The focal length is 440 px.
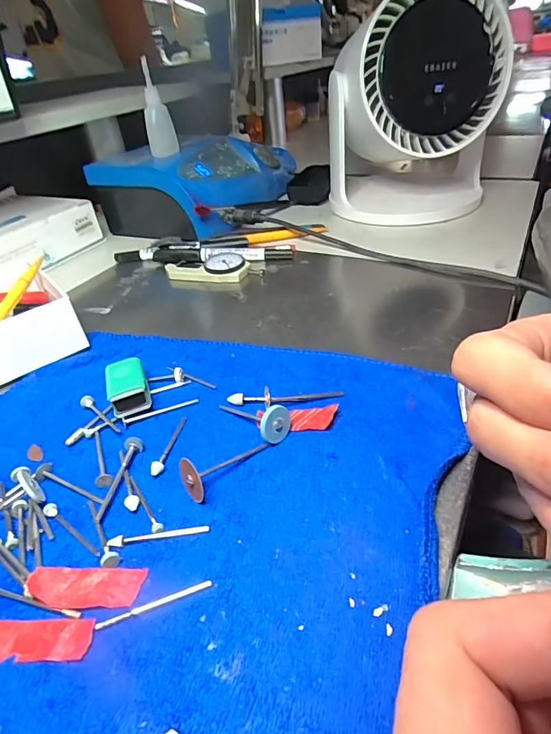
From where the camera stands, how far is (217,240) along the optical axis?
0.451 m

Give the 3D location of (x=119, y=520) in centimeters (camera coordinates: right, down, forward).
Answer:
(-7.1, 7.0, 19.9)

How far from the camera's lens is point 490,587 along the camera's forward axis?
0.507 ft

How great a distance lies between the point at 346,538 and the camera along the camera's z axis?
0.180m

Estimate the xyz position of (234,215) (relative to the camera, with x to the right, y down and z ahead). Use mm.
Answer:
(-46, -167, 484)

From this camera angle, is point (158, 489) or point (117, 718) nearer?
point (117, 718)

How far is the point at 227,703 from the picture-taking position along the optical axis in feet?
0.453

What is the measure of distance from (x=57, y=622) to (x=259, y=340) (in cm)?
20.0

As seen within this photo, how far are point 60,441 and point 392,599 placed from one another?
0.189 metres

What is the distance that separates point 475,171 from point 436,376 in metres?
0.392

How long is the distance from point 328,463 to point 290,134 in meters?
0.986

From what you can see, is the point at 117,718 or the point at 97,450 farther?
the point at 97,450

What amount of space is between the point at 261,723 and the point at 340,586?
5.0cm

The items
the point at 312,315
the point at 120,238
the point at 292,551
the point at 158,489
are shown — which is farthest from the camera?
the point at 120,238

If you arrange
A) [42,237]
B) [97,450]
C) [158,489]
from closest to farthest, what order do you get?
[158,489]
[97,450]
[42,237]

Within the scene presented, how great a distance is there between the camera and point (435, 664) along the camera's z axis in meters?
0.077

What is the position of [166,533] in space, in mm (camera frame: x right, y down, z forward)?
(-47, 72, 189)

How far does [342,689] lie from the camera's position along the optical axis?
139 mm

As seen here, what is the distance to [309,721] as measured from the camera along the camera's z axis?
0.133m

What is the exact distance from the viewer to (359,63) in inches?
17.25

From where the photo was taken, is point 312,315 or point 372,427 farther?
point 312,315

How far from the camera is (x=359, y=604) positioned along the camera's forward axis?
15.9 cm

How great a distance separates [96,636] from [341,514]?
10.3 cm
